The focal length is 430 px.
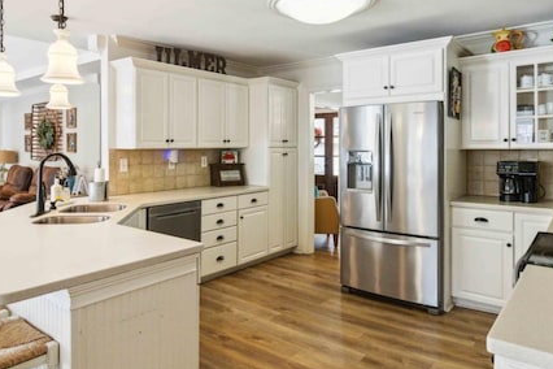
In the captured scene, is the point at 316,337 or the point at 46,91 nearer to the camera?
the point at 316,337

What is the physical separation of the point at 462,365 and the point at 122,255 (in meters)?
2.14

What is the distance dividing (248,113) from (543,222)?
10.1 ft

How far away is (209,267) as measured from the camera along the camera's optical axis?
4.14 meters

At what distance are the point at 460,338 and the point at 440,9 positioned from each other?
7.82 feet

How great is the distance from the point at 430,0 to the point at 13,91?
296 centimetres

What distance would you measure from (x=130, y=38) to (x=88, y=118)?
9.54 feet

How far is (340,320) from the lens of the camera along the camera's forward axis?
3.30 meters

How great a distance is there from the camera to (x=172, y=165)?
4546 millimetres

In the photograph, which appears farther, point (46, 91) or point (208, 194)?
point (46, 91)

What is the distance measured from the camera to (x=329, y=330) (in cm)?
311

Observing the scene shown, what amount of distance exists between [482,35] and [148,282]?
3.67 metres

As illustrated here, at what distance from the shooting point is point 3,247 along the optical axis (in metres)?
1.71

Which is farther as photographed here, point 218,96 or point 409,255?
point 218,96

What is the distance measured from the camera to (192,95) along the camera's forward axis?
4.31 meters

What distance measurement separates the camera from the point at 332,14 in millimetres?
3012

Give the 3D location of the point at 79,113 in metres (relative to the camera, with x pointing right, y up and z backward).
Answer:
(-3.08, 1.11, -6.58)

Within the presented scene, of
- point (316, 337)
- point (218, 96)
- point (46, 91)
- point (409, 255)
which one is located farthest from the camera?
point (46, 91)

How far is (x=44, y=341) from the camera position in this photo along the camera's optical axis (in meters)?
1.49

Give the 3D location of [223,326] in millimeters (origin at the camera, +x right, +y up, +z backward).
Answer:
(-388, -1040, -3141)

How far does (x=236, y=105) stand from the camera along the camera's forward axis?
15.8 ft

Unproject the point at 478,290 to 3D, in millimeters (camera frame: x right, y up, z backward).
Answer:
(1593, -837, -3490)

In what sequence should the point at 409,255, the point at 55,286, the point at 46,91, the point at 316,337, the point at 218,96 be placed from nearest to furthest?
the point at 55,286
the point at 316,337
the point at 409,255
the point at 218,96
the point at 46,91
